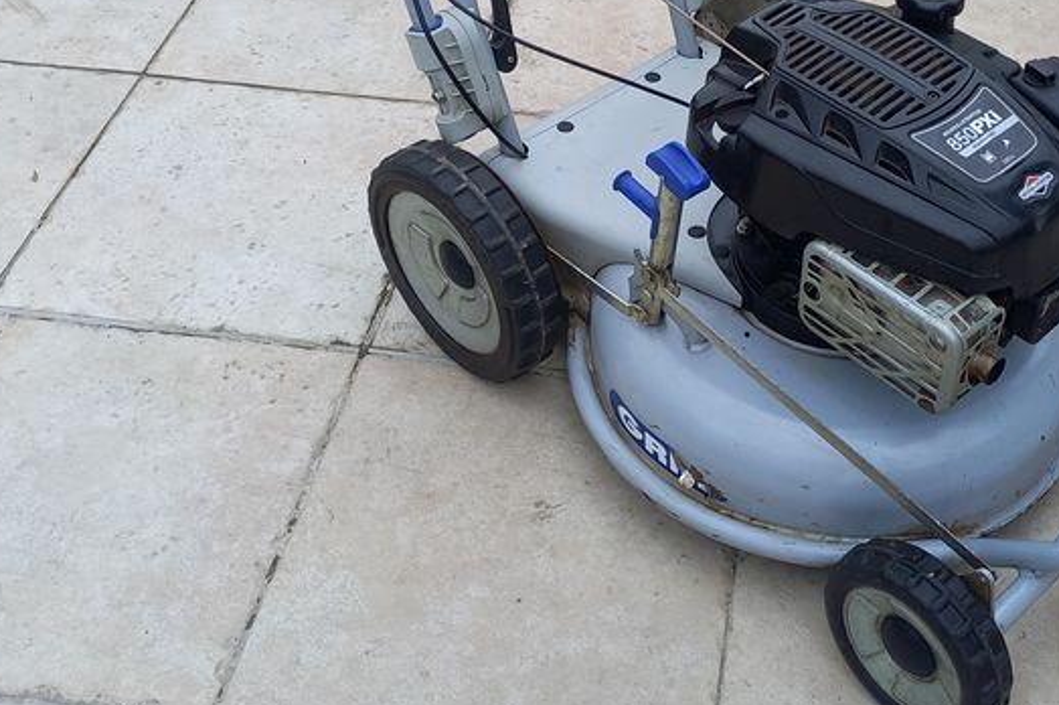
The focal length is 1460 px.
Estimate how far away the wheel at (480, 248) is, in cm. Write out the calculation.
Edge pixels: (394, 152), (537, 368)
Actual span ≈ 28.1 cm
Apparent span = √((537 - 394)² + (368 - 152)²) = 259 px
Depth = focal length × actual span / apparent span = 1460 × 28.1 / 259 = 158.4 cm
